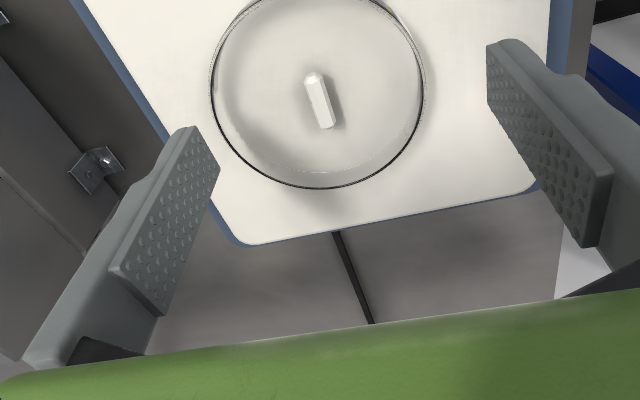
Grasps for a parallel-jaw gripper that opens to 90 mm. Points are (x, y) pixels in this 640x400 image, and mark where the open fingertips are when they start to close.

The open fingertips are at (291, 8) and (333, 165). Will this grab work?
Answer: No

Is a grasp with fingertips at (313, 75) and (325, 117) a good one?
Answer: No

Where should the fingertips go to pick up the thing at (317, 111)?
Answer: [[285, 105], [356, 88]]

